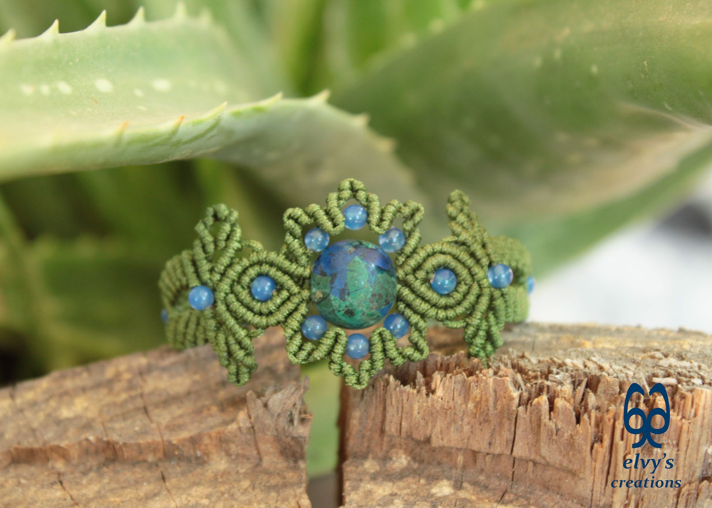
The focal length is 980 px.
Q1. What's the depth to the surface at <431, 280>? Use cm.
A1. approximately 16 centimetres

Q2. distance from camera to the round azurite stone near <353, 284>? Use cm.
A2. approximately 16 centimetres

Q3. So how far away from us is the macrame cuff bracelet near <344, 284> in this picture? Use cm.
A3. approximately 16 centimetres

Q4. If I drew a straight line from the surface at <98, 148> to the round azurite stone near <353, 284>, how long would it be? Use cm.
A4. approximately 5 centimetres

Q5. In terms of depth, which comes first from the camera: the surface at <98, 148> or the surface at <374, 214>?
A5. the surface at <98, 148>

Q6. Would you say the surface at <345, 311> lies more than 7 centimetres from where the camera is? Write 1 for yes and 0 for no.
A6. 1

